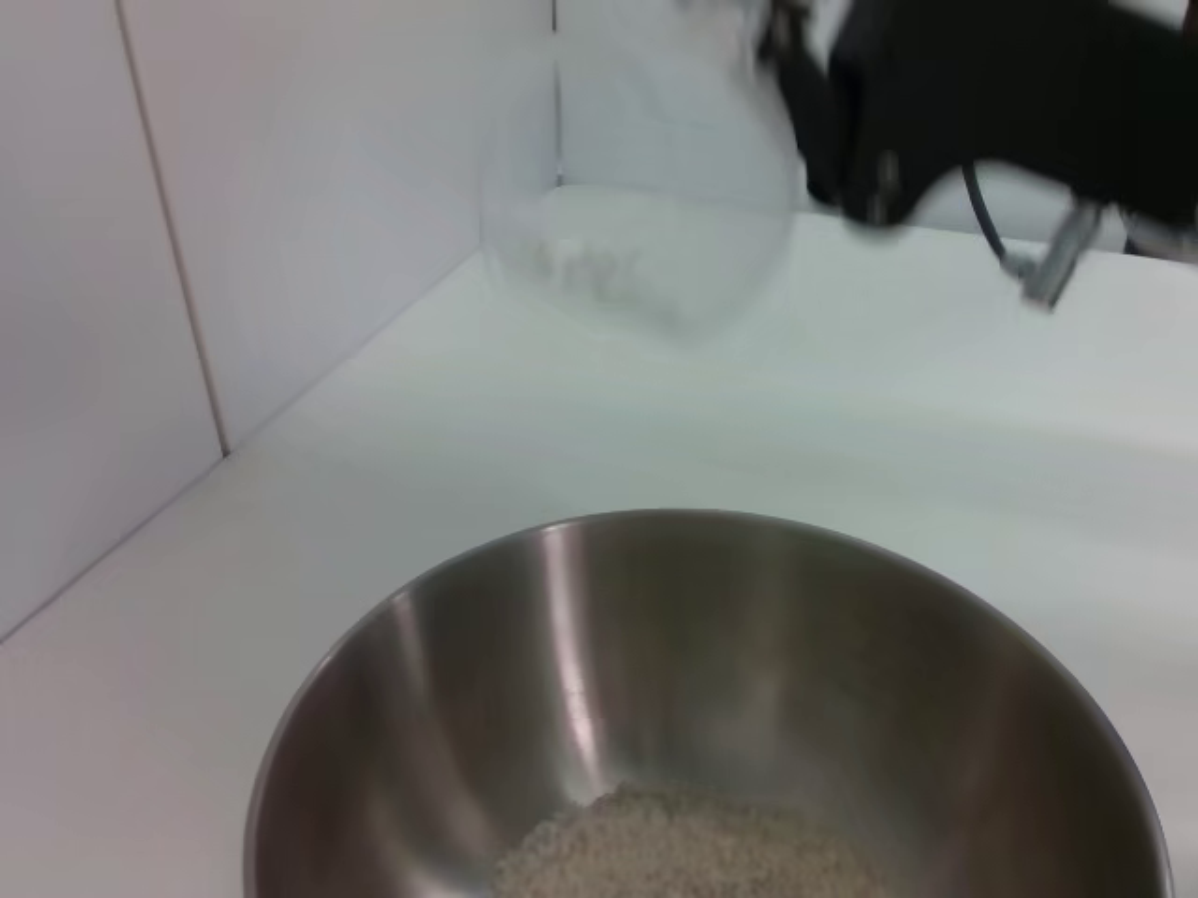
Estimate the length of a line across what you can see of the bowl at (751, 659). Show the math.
Physical size ~ 21.1 cm
Edge pixels: (292, 704), (1094, 704)
Size in the image = 1094 - 292 = 802 px
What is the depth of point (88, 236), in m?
0.453
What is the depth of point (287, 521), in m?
0.522
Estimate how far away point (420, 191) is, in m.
0.675
